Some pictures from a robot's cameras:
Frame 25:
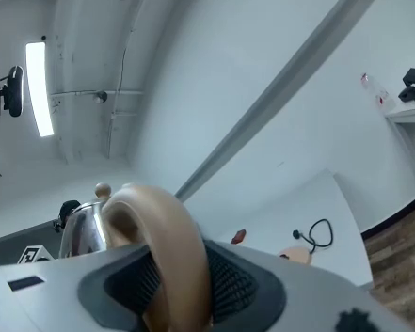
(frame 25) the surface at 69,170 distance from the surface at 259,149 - 11 feet
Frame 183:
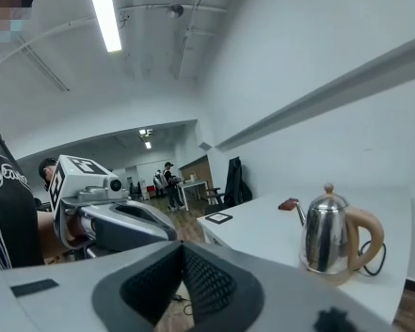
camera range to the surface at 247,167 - 7 feet
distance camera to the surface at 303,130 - 4 feet
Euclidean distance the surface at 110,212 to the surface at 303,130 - 5 feet
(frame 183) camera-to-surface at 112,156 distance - 15 feet
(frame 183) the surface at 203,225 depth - 3 feet
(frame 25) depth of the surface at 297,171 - 4 feet
